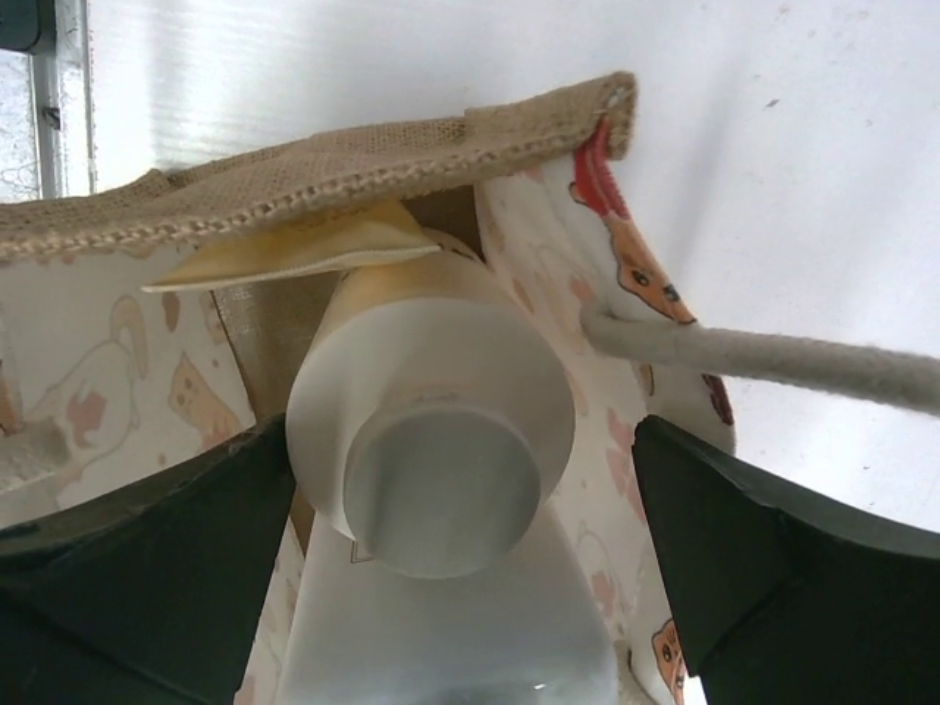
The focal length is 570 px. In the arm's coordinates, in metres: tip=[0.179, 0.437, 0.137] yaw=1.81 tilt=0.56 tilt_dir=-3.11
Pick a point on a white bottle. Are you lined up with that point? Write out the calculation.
White bottle: pixel (429, 419)
Where the gripper would land: (466, 424)
Gap right in the image ≈ -0.012 m
Gap up in the image ≈ 0.019 m
Image right, in the arm's axes = (cos(yaw), sin(yaw)) = (cos(1.81), sin(1.81)) = (-0.237, 0.972)
Image up, in the arm's axes = (-sin(yaw), cos(yaw)) = (-0.972, -0.237)
Move = gap right · image right + gap up · image up = -0.012 · (-0.237, 0.972) + 0.019 · (-0.972, -0.237) = (-0.016, -0.016) m
Goal = tip + move = (0.179, 0.437) + (-0.016, -0.016) = (0.163, 0.421) m
Length of the move = √((-0.016)² + (-0.016)²) = 0.023 m
Lined up (within 0.02 m)? 0.023 ≥ 0.02, so no
